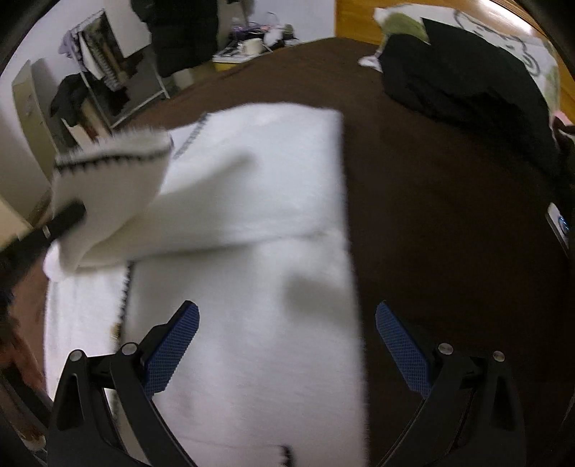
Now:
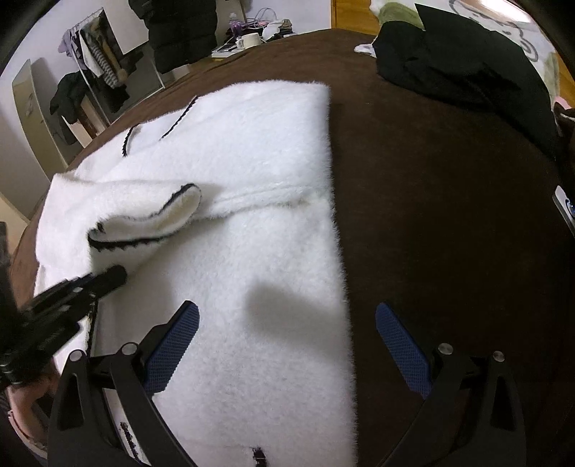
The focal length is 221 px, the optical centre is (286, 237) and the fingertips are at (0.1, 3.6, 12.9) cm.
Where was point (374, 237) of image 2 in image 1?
[384, 263]
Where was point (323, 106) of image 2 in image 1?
[338, 136]
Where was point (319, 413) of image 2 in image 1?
[337, 413]
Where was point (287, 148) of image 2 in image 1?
[304, 180]
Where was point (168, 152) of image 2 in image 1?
[184, 173]
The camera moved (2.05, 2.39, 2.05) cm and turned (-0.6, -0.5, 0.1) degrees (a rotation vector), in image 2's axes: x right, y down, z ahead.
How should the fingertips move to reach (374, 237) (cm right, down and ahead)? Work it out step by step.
Match in image 1: (384, 263)
Lens distortion: too large to triangulate
Depth by eye ≈ 17.4 cm
Right of the camera ≈ 7.4 cm
Down from the camera ≈ 0.0 cm
Offset = (right, down, depth) - fingertips = (7.4, 0.0, 17.4) - (0.1, 3.6, 12.9) = (7.3, -3.6, 4.5) cm
Between the fingers? no
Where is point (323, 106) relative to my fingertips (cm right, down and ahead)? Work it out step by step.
Match in image 1: (338, 136)
Lens distortion: too large to triangulate
Depth by eye ≈ 21.6 cm
Right of the camera ≈ 4.2 cm
Down from the camera ≈ -14.9 cm
Offset = (right, down, depth) - fingertips = (4.2, -14.9, 21.6) - (0.1, 3.6, 12.9) = (4.1, -18.5, 8.7) cm
Between the fingers? no
